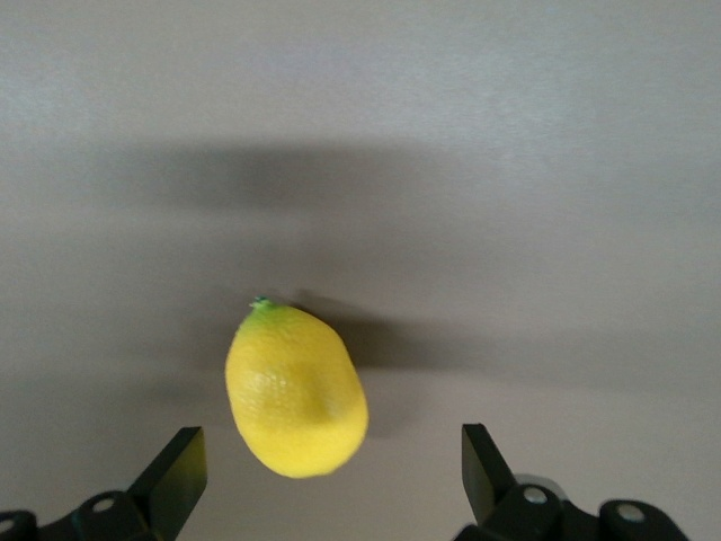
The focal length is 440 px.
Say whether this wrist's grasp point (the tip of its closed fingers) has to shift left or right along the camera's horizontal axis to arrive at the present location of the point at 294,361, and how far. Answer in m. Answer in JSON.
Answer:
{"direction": "left", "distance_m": 0.020}

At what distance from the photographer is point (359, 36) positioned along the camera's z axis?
19.8 cm

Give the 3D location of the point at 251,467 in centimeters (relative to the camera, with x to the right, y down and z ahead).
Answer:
(-6.9, 12.1, 26.9)

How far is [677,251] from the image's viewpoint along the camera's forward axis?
21.6 centimetres

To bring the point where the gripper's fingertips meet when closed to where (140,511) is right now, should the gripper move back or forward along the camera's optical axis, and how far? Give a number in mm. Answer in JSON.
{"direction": "back", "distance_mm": 57}

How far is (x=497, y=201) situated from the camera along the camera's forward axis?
21.5cm

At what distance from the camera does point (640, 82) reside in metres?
0.196

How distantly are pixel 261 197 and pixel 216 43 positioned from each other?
0.074 metres

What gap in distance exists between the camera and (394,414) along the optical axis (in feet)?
0.828

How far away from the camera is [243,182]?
0.721 ft

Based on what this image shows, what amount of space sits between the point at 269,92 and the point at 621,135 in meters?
0.167

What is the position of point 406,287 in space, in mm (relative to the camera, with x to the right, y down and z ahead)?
(23, 8, 230)

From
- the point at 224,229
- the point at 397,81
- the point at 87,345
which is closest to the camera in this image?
the point at 397,81

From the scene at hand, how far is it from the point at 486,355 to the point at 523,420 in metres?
0.048

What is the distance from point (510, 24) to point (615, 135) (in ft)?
0.233

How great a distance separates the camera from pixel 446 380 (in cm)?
24.4

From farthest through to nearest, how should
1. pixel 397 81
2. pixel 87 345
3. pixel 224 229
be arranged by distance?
pixel 87 345
pixel 224 229
pixel 397 81

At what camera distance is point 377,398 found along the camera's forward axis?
0.821 feet

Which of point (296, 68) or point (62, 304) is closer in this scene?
point (296, 68)

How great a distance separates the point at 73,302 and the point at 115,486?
0.415 feet

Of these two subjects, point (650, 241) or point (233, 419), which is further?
point (233, 419)

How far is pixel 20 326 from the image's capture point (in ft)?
0.822

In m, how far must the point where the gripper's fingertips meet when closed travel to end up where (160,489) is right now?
0.065

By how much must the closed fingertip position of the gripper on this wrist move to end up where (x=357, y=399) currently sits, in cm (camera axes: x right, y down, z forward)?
(0.8, 0.3, 5.0)

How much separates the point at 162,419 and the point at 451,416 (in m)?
0.173

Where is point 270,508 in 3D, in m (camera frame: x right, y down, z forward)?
(-0.059, 0.152, 0.278)

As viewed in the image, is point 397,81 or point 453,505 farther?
point 453,505
